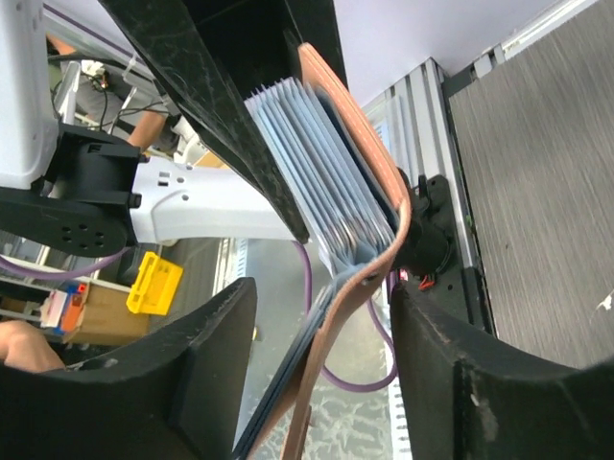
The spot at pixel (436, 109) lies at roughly 22.1 in from the camera.
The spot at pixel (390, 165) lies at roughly 4.6 in from the camera.
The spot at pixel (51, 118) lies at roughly 12.0 in from the camera.
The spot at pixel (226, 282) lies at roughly 34.0 in from the camera.
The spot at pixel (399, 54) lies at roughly 24.0 in from the camera.
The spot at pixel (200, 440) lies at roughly 3.1 in from the camera.
